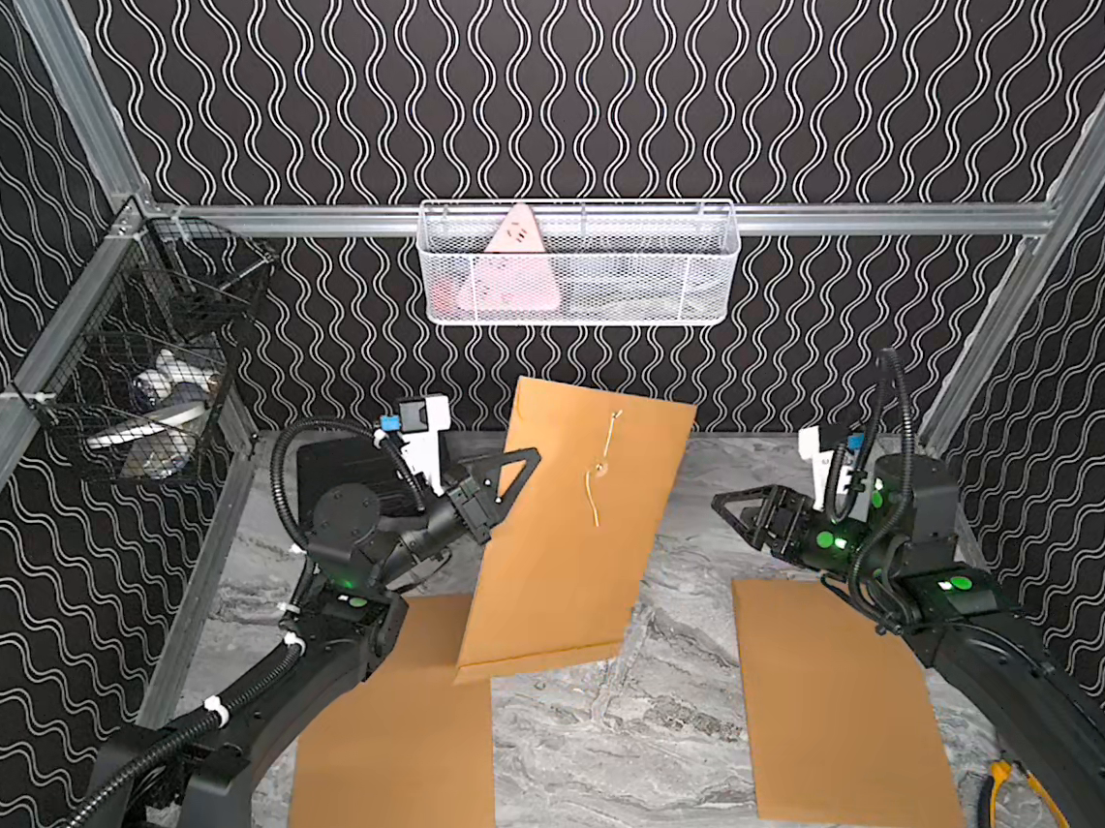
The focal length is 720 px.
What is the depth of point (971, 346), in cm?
111.4
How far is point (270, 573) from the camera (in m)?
1.055
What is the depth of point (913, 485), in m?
0.586
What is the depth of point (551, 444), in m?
0.719
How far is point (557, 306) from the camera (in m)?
0.914
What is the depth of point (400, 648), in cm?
67.1
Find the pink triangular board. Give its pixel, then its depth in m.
(513, 274), 0.879 m
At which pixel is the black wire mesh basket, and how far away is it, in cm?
(134, 383), 85.6 cm
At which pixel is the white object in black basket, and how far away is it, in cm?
(171, 396), 88.2 cm
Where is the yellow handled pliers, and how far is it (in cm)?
(986, 827), 82.0 cm
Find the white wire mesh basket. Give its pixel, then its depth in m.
(684, 266), 0.872 m
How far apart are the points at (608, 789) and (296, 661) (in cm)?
46.3
